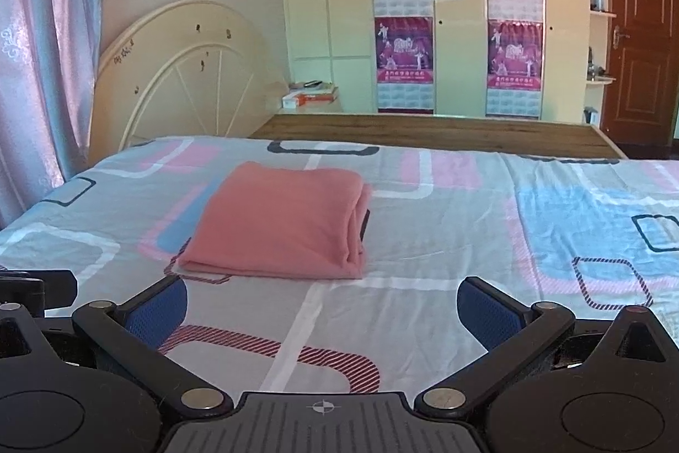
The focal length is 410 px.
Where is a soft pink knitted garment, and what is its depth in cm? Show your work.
Location: (267, 223)
Edges: (202, 215), (360, 227)
Size in pixels = sqrt((360 - 202)**2 + (227 - 215)**2) = 158 px
Actual size ~ 23.3 cm
Distance = focal length * actual size / size in pixels = 410 * 23.3 / 158 = 60.5 cm
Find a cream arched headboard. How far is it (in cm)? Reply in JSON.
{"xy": [190, 68], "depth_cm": 157.4}
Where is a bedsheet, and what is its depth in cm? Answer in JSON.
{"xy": [588, 235], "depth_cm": 53.0}
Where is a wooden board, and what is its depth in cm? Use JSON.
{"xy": [401, 131], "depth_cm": 207.6}
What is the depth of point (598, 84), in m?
2.62
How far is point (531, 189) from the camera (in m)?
0.68
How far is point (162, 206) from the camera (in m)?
0.70
